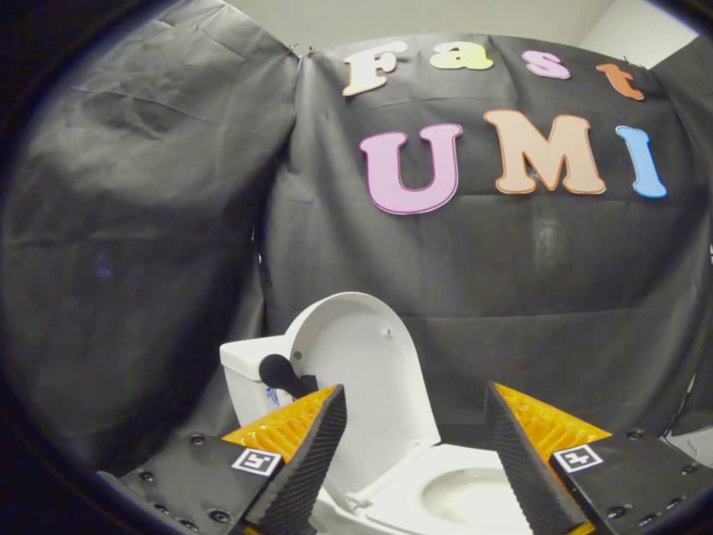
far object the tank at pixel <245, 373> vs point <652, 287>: Point <652, 287>.
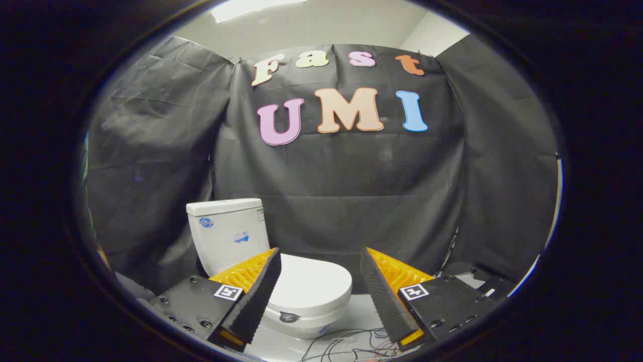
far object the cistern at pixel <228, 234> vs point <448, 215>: Point <448, 215>.
